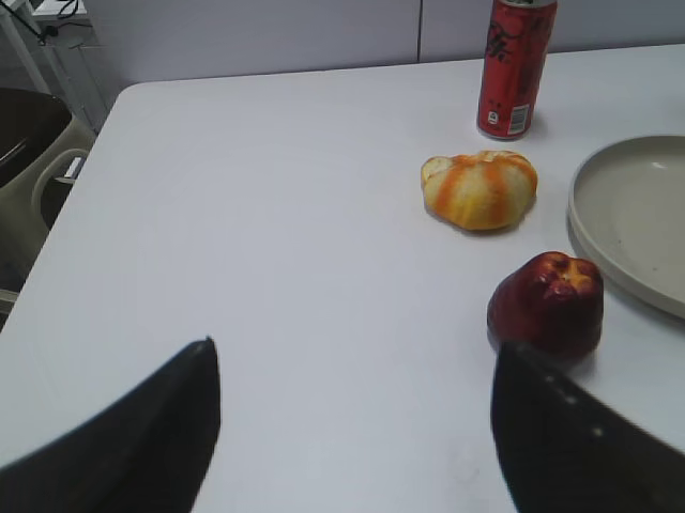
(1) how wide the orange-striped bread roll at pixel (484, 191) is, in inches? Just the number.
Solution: 3.7
